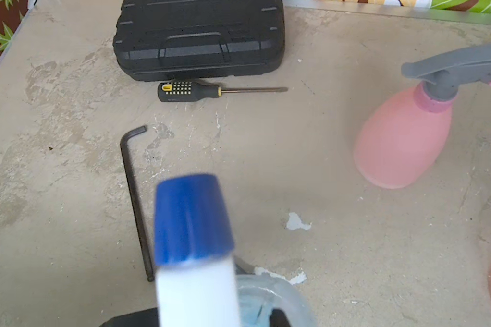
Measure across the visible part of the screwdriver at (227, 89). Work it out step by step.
True span ≈ 19.1 cm
Opposite edges: (157, 91), (287, 89)
Apparent span = √((287 − 157)² + (91 − 89)²) = 130 px
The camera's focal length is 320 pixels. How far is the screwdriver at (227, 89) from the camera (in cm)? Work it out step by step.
Depth = focal length × true span / apparent span = 320 × 19.1 / 130 = 47.0 cm
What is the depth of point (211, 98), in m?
0.486
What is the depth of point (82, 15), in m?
0.603
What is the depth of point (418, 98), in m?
0.288
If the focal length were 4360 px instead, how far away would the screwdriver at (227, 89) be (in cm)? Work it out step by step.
Depth = focal length × true span / apparent span = 4360 × 19.1 / 130 = 640.6 cm
